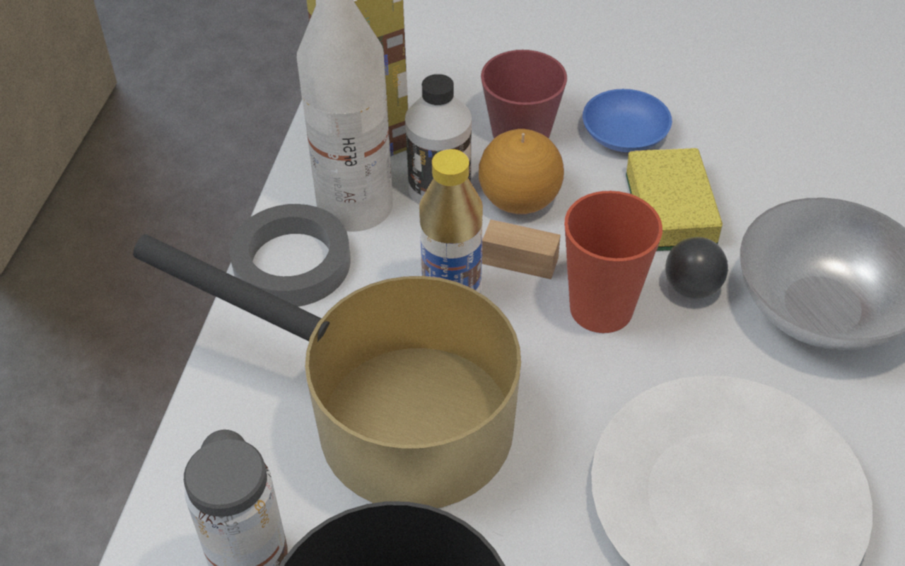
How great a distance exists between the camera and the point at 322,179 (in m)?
1.088

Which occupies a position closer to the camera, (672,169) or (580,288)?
(580,288)

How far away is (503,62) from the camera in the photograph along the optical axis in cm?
119.4

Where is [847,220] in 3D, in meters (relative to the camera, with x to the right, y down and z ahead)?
(0.368, -0.058, 1.077)

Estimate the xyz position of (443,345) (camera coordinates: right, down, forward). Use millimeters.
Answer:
(-8, 55, 1020)

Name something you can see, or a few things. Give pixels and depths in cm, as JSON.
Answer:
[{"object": "bowl", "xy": [828, 272], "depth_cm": 108.3}, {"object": "cup", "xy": [610, 235], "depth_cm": 103.6}]

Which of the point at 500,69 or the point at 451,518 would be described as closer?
the point at 451,518

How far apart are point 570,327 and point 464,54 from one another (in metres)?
0.408

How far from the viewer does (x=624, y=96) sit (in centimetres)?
123.3

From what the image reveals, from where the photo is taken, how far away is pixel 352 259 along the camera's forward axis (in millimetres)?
1105

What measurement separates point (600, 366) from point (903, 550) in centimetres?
28.4

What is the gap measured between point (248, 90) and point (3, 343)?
2.605 ft

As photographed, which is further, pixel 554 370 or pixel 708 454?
pixel 554 370

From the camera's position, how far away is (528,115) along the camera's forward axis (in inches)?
45.33

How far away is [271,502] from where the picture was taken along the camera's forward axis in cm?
82.4

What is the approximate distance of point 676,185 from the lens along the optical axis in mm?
1121

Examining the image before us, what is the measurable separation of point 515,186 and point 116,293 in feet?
4.213

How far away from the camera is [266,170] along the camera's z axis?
238.3 centimetres
